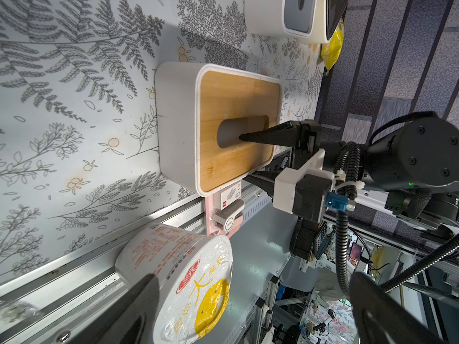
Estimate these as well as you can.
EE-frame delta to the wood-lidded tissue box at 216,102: 0.034 m to the left, 0.057 m up, 0.135 m forward.
